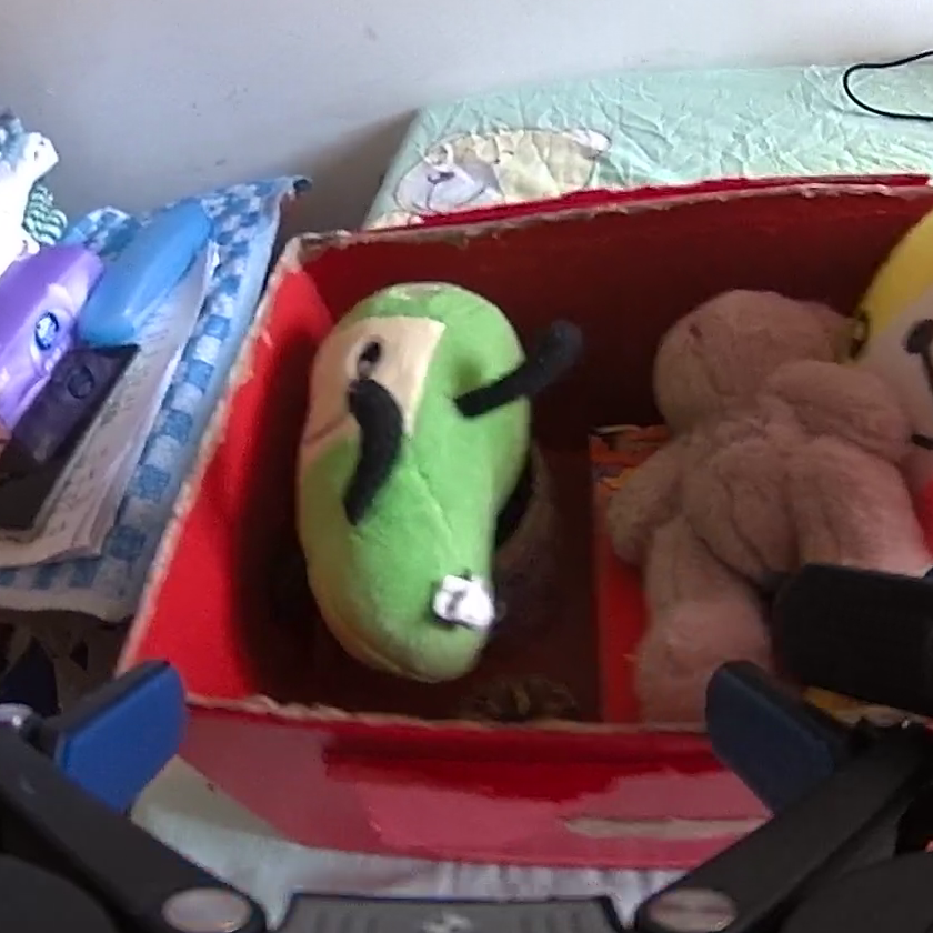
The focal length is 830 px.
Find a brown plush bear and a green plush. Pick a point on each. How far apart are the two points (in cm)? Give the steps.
Brown plush bear: at (751, 453), depth ≈ 22.7 cm
Green plush: at (418, 487), depth ≈ 22.8 cm
Offset in the image plane ≈ 9.5 cm
Depth offset = 22.8 - 22.7 = 0.1 cm
Straight-line distance = sqrt(offset in the image plane^2 + depth offset^2) = sqrt(9.5^2 + 0.1^2) = 9.5 cm
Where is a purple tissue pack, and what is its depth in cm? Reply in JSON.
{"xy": [18, 331], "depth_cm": 51.4}
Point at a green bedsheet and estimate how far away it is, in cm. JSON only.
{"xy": [740, 120], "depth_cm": 53.8}
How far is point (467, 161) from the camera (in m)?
0.580
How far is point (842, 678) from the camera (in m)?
0.104
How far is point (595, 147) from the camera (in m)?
0.553
